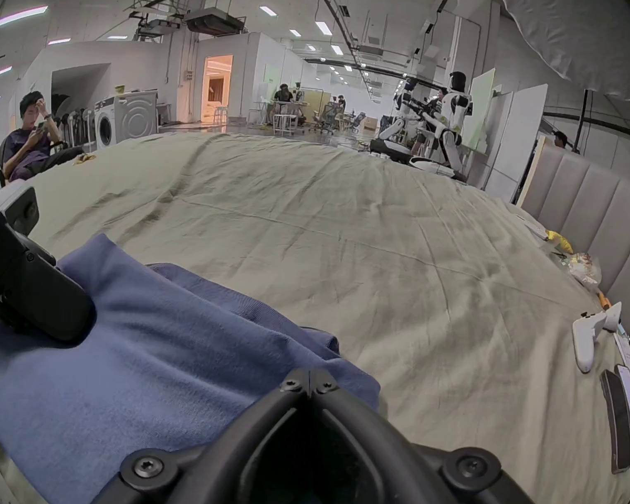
1. What is the depth value of the surface at (434,284), in meters?
0.232 metres
2. what depth is the surface at (284,81) at
Use meters.
5.738 metres
3. What is the distance between the surface at (331,114) and the surface at (284,81), measured point to point, in meters?
1.813 metres
4. Work out how far the surface at (228,219) is from the camera's viewpoint. Use meters.
0.271 metres
5. Compared with the surface at (416,233), is the surface at (357,369) closer to the camera? True or false?
true
